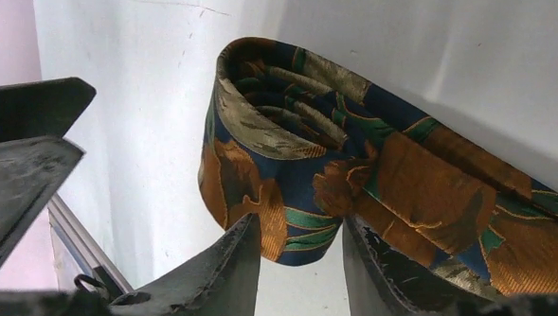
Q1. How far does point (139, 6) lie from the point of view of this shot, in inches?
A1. 12.5 in.

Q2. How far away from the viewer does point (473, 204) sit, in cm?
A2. 14.0 cm.

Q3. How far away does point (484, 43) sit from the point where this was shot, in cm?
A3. 13.8 cm.

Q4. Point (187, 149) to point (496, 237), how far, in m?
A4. 0.225 m.

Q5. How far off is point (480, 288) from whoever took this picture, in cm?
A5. 14.8 cm.

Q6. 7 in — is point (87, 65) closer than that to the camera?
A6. No.

